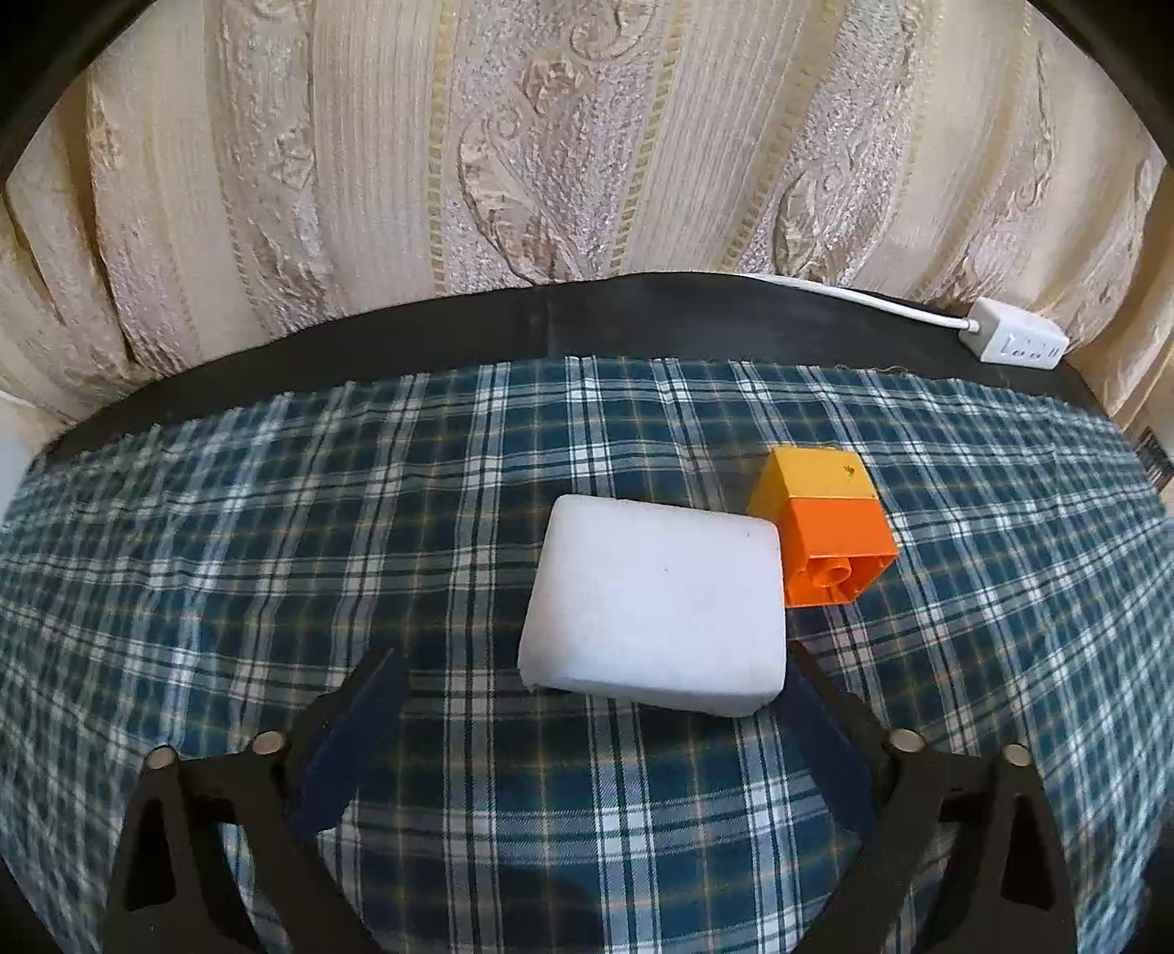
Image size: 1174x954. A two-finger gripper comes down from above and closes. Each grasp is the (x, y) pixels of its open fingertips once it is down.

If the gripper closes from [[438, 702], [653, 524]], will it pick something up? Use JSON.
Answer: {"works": false, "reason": "slips"}

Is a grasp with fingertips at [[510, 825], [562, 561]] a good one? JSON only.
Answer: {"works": false, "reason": "finger_hits_object"}

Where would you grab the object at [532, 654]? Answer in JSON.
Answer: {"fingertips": [[639, 779], [646, 499]]}

